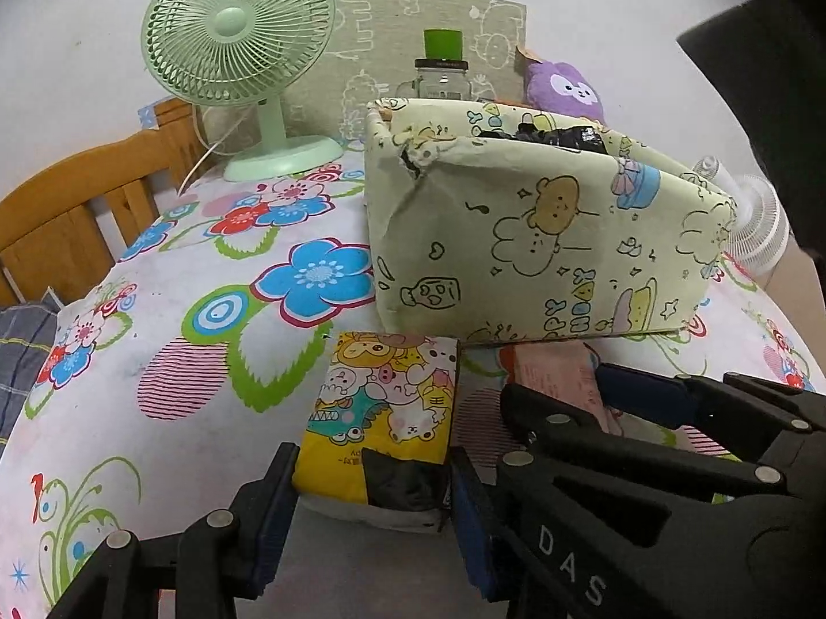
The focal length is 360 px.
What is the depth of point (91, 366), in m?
0.180
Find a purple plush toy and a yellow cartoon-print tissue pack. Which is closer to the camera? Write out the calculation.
Purple plush toy: at (555, 87), depth ≈ 36.8 cm
Yellow cartoon-print tissue pack: at (370, 463), depth ≈ 10.4 cm
Comparison: 10.4 < 36.8
Closer to the camera: yellow cartoon-print tissue pack
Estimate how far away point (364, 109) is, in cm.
48.0
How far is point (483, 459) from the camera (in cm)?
12.7
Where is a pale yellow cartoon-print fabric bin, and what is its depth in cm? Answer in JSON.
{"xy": [495, 240], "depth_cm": 11.6}
